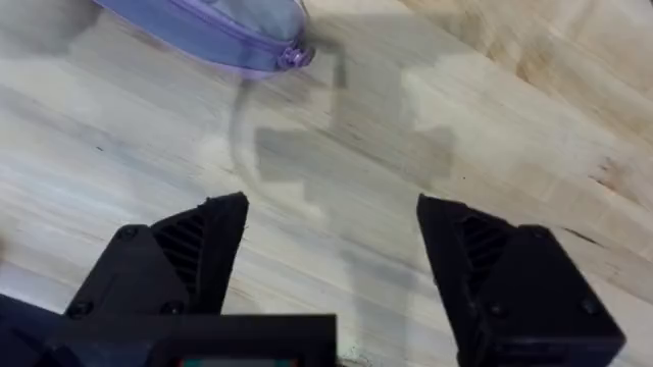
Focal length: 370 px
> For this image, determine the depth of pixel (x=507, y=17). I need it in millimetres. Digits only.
335
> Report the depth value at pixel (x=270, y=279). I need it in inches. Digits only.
16.2
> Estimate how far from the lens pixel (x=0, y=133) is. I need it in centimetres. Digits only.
34.4
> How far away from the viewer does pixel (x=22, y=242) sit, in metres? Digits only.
0.381
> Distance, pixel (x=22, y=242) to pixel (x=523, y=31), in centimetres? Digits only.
53.1
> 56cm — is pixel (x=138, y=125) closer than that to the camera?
Yep
